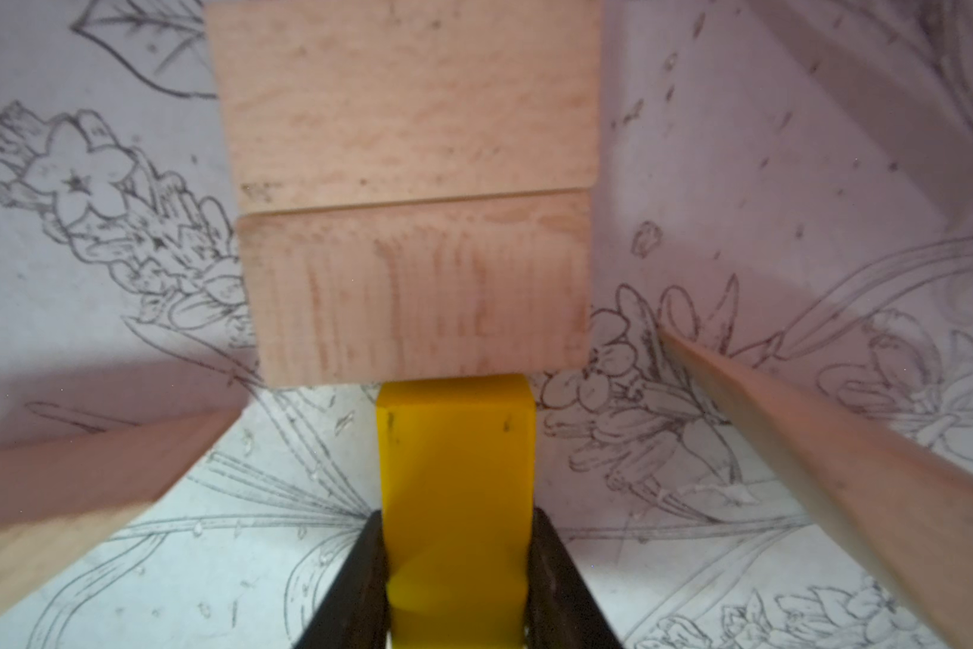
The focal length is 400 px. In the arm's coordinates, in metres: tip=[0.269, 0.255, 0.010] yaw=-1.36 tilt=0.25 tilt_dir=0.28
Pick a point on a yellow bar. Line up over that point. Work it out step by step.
Yellow bar: at (455, 449)
Going straight down, the gripper lands at: (459, 534)
Gap right in the picture ~ -0.001 m
Gap up in the picture ~ 0.029 m
Picture right, in the arm's axes = (cos(yaw), sin(yaw)) = (cos(-1.36), sin(-1.36)) = (0.209, -0.978)
Picture up, in the arm's axes = (-sin(yaw), cos(yaw)) = (0.978, 0.209)
Move = gap right * picture right + gap up * picture up = -0.001 * (0.209, -0.978) + 0.029 * (0.978, 0.209) = (0.028, 0.007) m
Goal = tip + move = (0.269, 0.255) + (0.028, 0.007) = (0.297, 0.262) m
Length of the move = sqrt(0.028**2 + 0.007**2) = 0.029 m
Already lined up (within 0.02 m)? 0.029 >= 0.02, so no
